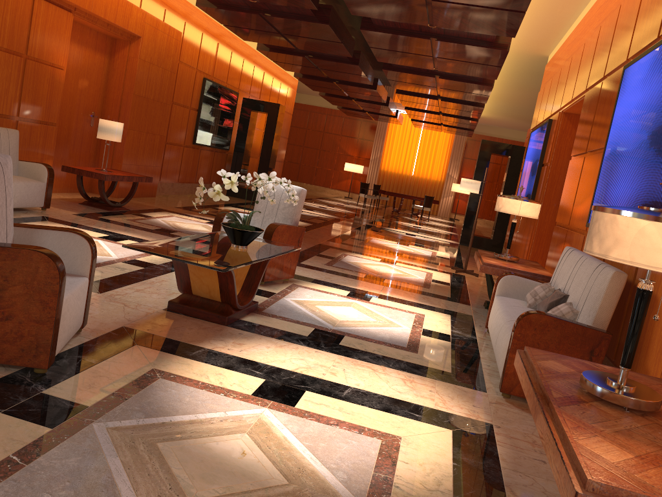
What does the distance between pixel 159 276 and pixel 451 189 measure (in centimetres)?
2008

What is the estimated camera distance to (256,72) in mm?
15353

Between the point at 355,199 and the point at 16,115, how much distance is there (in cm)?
1860

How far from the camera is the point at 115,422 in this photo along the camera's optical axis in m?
2.42

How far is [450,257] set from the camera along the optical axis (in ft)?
34.9

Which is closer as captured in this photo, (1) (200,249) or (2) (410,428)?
(2) (410,428)

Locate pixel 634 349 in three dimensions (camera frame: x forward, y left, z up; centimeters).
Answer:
(203, -108, -44)

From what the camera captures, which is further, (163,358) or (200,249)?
(200,249)

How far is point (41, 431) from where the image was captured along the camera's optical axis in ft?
7.36

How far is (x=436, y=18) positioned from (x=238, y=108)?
8.34 metres

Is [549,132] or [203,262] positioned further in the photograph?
[549,132]

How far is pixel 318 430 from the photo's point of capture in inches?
107

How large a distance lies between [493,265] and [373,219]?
10518 mm

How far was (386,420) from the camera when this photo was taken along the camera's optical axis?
2959 mm

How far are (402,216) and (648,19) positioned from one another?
49.5 feet

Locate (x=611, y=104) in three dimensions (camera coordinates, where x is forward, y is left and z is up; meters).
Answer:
(5.46, -2.67, 1.15)

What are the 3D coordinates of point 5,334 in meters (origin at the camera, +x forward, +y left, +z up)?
(2.64, 1.50, -0.50)

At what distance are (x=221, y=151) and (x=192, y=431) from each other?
12.2 metres

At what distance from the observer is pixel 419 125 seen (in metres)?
20.9

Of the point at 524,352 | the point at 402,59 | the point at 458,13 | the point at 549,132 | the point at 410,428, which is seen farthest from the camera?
the point at 402,59

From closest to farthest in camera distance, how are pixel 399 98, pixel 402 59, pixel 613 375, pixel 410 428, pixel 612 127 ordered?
pixel 613 375 → pixel 410 428 → pixel 612 127 → pixel 402 59 → pixel 399 98

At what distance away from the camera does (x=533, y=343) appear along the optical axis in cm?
354

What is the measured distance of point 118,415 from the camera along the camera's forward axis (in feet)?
8.15
